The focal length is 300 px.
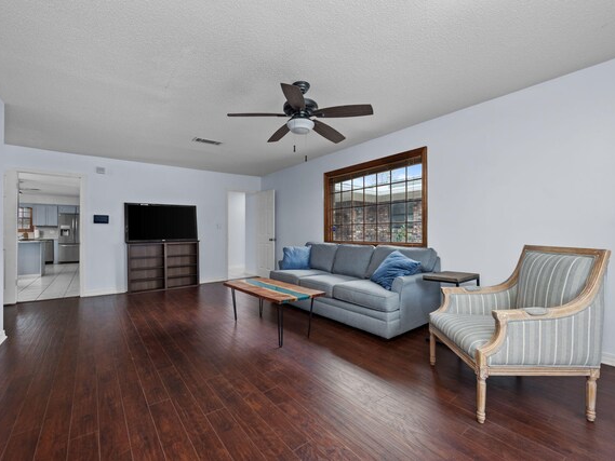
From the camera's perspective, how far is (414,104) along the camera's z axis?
3.29m

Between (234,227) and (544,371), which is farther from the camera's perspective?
(234,227)

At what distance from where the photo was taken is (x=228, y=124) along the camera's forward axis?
3837 millimetres

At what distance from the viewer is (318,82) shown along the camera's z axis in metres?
2.76

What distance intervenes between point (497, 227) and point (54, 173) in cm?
651

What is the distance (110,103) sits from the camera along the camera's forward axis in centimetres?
313

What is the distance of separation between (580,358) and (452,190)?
7.11ft

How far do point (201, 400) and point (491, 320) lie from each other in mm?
2171

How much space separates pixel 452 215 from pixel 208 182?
198 inches

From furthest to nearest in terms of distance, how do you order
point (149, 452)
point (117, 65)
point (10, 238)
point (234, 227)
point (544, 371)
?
point (234, 227), point (10, 238), point (117, 65), point (544, 371), point (149, 452)

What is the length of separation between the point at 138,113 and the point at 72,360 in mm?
2657

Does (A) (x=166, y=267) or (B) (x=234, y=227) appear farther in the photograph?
(B) (x=234, y=227)

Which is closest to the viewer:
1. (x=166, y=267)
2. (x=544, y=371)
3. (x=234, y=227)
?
(x=544, y=371)

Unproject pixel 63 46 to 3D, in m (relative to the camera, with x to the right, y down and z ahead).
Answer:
(-1.82, -1.37, 2.17)

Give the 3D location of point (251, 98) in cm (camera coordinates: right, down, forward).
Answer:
(-59, -136, 307)

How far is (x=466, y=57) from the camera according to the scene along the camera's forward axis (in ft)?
7.94

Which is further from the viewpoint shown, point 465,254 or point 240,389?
point 465,254

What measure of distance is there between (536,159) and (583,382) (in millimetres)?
1936

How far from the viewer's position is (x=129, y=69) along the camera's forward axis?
2498 mm

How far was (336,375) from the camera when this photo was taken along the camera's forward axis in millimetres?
2350

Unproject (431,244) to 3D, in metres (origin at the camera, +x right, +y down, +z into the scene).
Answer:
(1.57, 0.18, 3.83)

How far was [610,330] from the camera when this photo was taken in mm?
2550

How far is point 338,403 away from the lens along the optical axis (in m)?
1.97
